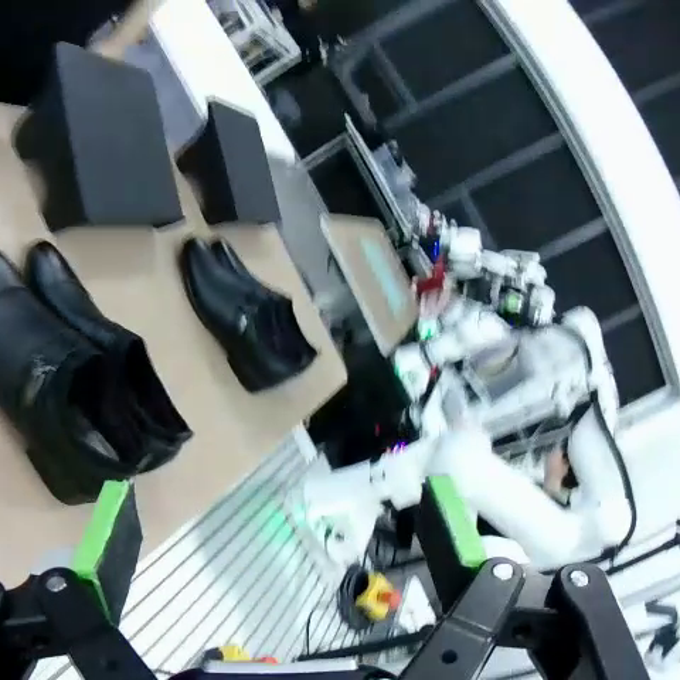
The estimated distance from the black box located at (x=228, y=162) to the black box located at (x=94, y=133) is 36.6 centimeters.
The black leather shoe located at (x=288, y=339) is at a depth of 80.4 centimeters.
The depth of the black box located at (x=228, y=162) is 90.2 centimeters.
